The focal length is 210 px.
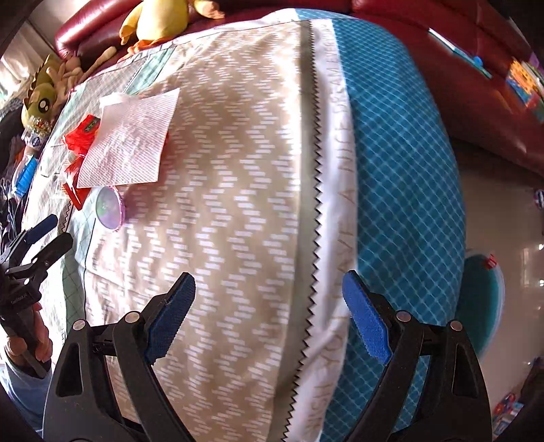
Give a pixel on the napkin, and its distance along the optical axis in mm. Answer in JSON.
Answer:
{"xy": [132, 143], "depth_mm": 192}

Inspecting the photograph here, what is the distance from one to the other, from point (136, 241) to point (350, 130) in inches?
10.65

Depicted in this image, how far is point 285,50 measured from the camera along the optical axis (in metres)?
0.25

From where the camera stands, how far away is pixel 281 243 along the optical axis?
189 mm

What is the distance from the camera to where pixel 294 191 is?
0.20 metres

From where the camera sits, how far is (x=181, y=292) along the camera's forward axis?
3.69 inches

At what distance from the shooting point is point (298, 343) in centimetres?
15.7

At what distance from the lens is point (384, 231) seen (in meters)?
0.18

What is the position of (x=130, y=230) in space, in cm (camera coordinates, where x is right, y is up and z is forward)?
(-16.7, -1.2, 21.1)

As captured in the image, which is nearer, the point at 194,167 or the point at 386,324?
the point at 386,324

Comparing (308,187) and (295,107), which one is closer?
(308,187)

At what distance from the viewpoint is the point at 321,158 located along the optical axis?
196 millimetres

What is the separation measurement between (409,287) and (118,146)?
1.156 feet

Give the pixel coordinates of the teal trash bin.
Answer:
(482, 299)

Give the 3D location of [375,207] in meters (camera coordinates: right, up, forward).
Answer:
(0.104, 0.011, 0.184)

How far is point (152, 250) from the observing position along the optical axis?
0.20 meters

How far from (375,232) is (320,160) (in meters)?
0.09

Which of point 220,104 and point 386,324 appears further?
point 220,104

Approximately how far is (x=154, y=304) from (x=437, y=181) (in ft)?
0.88
